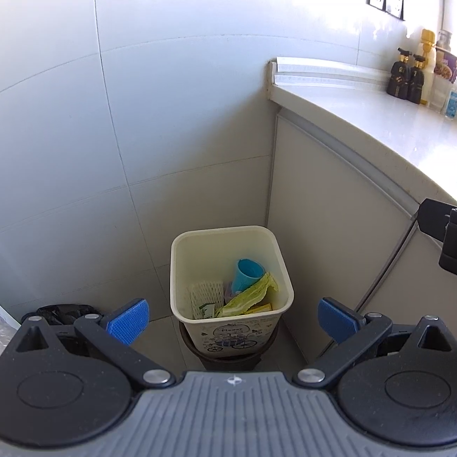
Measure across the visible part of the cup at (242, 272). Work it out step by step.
Physical size ~ 6.0 cm
Opposite edges: (236, 263), (251, 285)
Size in pixels = sqrt((251 - 236)**2 + (285 - 263)**2) = 27 px
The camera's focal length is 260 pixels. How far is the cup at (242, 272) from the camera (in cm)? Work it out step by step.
Distance from the camera = focal length * physical size / size in pixels = 260 * 6.0 / 27 = 57.8 cm
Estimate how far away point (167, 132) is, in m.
0.433
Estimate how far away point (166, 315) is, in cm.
78.9
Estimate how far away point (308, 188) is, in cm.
45.8
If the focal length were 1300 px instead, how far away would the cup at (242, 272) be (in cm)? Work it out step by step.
Distance from the camera = focal length * physical size / size in pixels = 1300 * 6.0 / 27 = 288.9 cm
